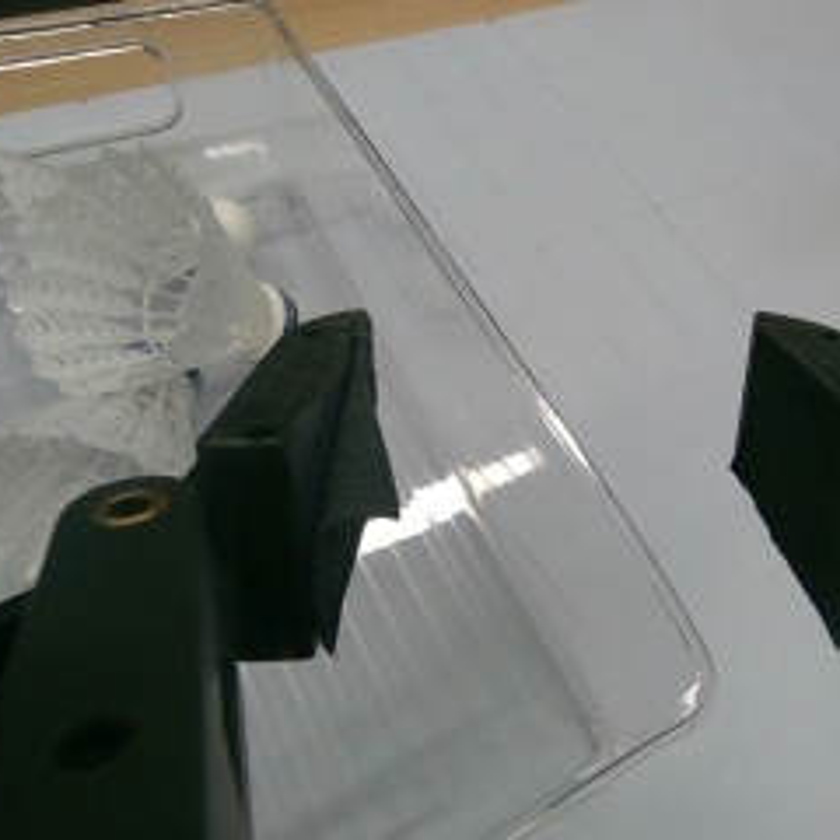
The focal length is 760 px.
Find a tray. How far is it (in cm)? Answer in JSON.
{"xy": [519, 670], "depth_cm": 22.0}
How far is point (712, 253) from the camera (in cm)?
32.4
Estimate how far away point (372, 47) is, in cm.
36.7
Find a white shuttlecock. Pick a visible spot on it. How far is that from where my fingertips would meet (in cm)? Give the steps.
Where the fingertips would meet: pixel (556, 387), depth ≈ 10.8 cm
White shuttlecock: pixel (138, 299), depth ≈ 22.2 cm
Ahead = object depth − fingertip depth = 22.2 − 10.8 = 11.4 cm
Right of the fingertips ≈ -11.7 cm
Down from the fingertips ≈ -3.1 cm
Total distance = √(ahead² + right² + down²) = √(11.4² + (-11.7)² + (-3.1)²) = 16.6 cm
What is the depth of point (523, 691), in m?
0.22
